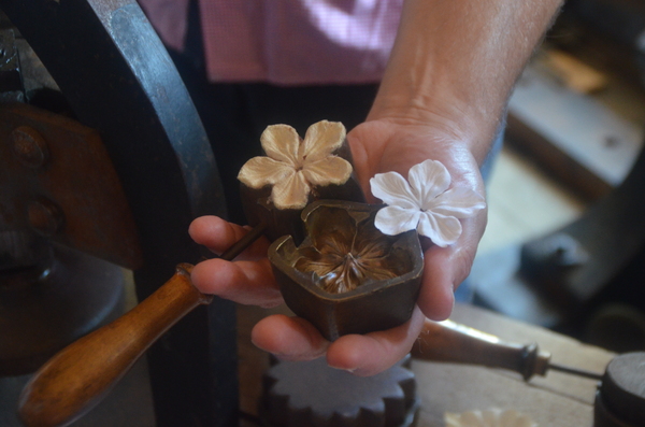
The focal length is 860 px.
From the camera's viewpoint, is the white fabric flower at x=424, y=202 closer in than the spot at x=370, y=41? yes
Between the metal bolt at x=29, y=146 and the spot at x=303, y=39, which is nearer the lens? The metal bolt at x=29, y=146 is in front.
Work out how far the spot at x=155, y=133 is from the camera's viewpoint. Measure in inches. About 19.2in.
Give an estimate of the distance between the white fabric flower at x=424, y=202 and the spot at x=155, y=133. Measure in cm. They're about 15.7cm apart.
